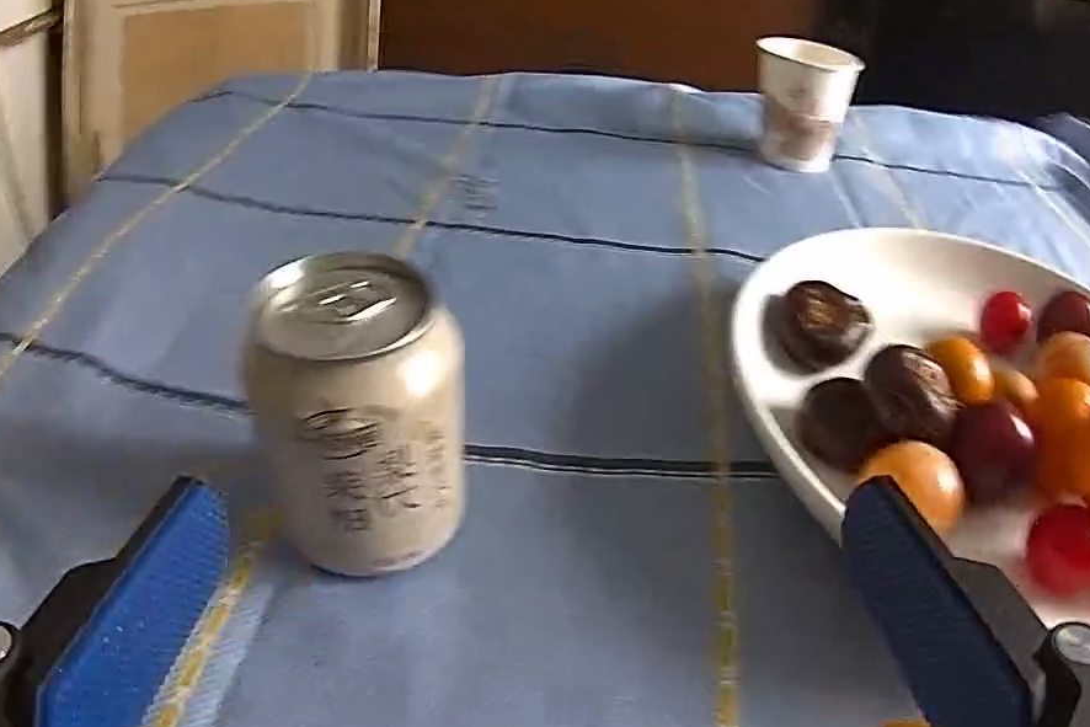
The drink can at <348, 345> is roughly 6.0 centimeters across.
The actual distance between the drink can at <348, 345> and the white plate at <923, 283> is close to 30.4 centimeters.
